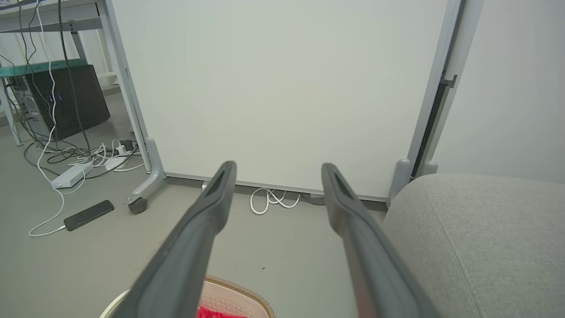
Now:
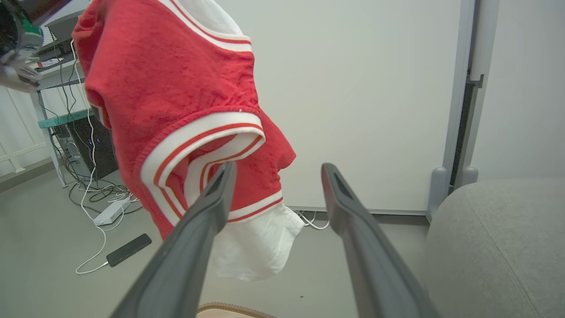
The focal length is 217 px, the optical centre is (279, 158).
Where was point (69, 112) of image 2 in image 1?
[28, 62]
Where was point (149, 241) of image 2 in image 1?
[111, 207]
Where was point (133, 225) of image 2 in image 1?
[95, 191]
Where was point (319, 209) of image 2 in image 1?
[290, 188]
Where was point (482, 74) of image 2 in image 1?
[455, 74]
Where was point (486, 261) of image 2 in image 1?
[432, 241]
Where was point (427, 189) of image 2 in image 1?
[391, 178]
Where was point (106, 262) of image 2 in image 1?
[63, 226]
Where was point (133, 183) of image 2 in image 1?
moved
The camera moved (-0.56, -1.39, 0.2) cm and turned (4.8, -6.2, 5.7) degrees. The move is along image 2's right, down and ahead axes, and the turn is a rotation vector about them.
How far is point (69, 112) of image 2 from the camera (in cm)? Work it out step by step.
Same point in image 1: (28, 62)
Lens distortion: too large to triangulate
Depth: about 143.7 cm
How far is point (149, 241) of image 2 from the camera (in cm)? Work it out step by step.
Same point in image 1: (111, 207)
Lens distortion: small
Without the rotation = (111, 207) rotated by (-4.8, 6.2, -5.7) degrees = (148, 237)
Parallax in y = 237 - 241 = -4 px, too small to triangulate
Depth: about 90.8 cm
